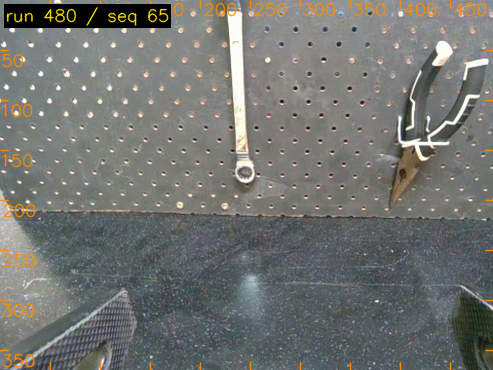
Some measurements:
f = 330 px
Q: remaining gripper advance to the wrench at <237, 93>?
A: Roughly 246 mm.
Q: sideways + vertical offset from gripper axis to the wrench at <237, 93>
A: Left 60 mm, up 12 mm.
